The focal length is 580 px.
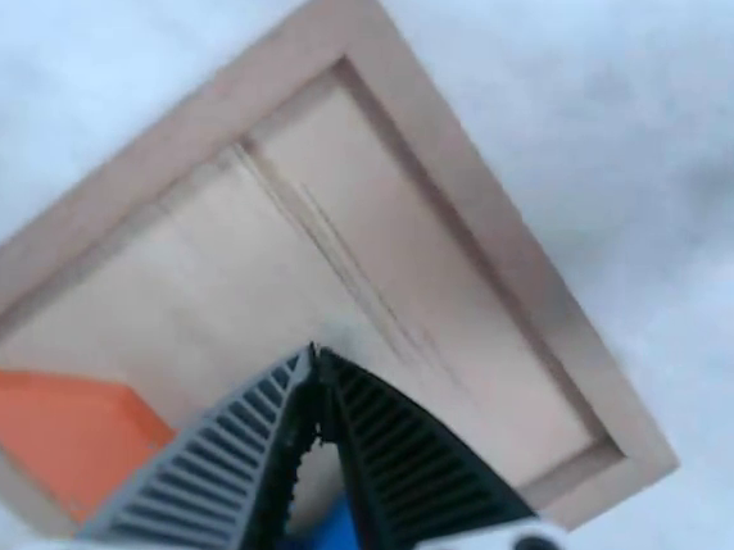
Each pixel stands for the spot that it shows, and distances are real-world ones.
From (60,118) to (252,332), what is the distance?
0.187 ft

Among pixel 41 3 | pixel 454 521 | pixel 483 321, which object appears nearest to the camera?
pixel 454 521

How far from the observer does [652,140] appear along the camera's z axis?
0.376 ft

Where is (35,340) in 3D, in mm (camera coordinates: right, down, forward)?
(-73, 14, 127)

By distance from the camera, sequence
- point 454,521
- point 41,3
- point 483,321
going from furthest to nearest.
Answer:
1. point 483,321
2. point 41,3
3. point 454,521

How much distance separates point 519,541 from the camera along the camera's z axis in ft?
0.251

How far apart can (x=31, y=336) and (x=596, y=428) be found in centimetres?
12.9

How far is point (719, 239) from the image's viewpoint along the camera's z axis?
122 mm

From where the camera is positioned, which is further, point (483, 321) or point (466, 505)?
point (483, 321)

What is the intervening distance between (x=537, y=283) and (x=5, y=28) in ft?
0.376

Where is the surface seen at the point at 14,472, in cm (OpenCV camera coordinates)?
(-8.5, 4.7, 13.9)

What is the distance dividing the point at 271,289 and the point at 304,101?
40 mm

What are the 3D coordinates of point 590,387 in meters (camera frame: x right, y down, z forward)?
(0.050, 0.025, 0.131)

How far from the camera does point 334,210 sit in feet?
0.387

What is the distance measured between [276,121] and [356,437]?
6.1 centimetres

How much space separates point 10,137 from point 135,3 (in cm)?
3.6

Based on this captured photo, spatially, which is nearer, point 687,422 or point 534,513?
point 534,513

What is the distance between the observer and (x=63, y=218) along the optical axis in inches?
4.63

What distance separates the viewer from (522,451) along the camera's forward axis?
139 millimetres

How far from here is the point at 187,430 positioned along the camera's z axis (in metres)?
0.100

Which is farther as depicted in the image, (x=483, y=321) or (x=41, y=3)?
(x=483, y=321)

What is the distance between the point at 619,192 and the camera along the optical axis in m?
0.118

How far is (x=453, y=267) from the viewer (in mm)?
123
